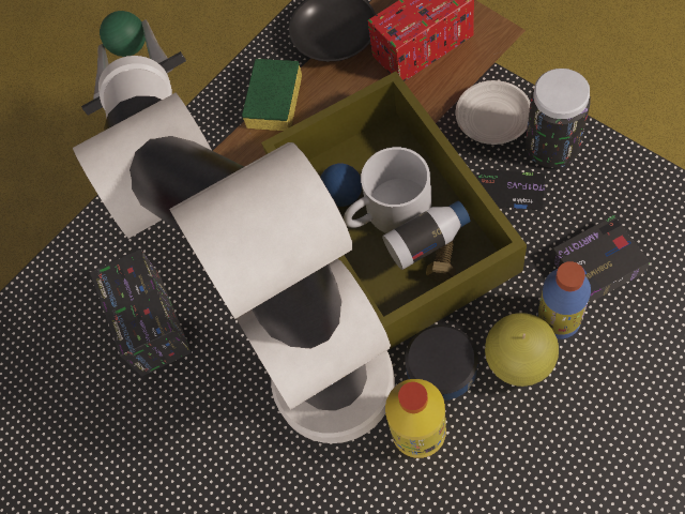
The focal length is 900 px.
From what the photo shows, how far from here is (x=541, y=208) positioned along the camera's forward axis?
1.146 m

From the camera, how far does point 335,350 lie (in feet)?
2.866

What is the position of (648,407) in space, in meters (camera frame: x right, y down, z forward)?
(0.352, 0.173, 1.022)

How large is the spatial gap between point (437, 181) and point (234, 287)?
1.654 feet

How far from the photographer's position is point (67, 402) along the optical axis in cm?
111.1

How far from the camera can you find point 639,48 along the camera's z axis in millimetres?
2182

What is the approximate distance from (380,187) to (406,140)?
8.1 centimetres

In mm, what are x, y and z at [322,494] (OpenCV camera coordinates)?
(-22, 270, 1026)

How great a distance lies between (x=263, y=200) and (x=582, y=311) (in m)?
0.445

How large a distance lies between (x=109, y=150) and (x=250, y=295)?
25.6 cm

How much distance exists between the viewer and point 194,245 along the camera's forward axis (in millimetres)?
726

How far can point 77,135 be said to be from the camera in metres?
2.266

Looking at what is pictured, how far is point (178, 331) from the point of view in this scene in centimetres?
108.5

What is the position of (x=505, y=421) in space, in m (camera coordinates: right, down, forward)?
(0.189, 0.191, 1.035)

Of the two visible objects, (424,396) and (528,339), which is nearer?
(424,396)

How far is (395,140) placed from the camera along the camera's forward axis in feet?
3.977

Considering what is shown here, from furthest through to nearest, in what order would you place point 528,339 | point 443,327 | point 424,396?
1. point 443,327
2. point 528,339
3. point 424,396

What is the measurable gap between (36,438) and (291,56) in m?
0.619

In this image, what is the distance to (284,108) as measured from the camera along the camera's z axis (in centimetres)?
122.1

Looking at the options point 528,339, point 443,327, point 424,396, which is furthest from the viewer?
point 443,327

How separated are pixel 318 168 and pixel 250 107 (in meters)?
0.126

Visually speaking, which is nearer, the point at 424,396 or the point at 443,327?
the point at 424,396
